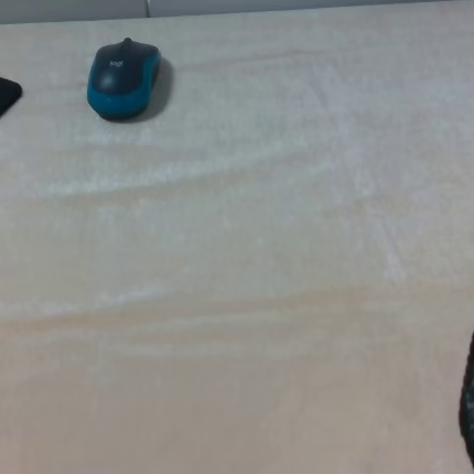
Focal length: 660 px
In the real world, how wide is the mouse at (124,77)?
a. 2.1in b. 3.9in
a.
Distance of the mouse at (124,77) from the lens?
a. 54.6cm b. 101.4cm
a.
